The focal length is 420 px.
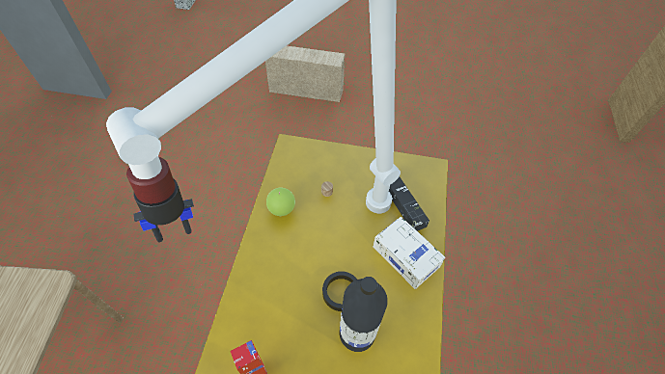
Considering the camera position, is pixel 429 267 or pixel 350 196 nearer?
pixel 429 267

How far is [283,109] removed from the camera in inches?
102.26

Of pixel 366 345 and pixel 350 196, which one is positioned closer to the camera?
pixel 366 345

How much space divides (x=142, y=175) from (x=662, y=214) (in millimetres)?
2575

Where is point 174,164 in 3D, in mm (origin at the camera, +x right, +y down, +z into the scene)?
(-886, -127, 2331)

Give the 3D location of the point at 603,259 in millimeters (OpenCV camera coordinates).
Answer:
(1330, 358, 2046)

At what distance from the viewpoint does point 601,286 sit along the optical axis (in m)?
1.965

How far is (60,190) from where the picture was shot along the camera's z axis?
2.215m

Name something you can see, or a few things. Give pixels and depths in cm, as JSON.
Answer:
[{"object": "box", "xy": [249, 363], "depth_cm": 79.4}, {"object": "bottle", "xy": [362, 313], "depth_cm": 79.2}]

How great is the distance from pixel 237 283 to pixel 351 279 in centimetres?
29.6

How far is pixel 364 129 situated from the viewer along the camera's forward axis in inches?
98.93

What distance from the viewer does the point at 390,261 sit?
111.1 cm

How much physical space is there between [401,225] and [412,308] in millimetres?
218

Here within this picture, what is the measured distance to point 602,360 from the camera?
1771 millimetres

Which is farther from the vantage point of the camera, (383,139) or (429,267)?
(429,267)

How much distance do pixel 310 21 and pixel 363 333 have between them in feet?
1.996

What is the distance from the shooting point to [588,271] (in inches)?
79.09

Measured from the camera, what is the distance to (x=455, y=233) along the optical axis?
83.19 inches
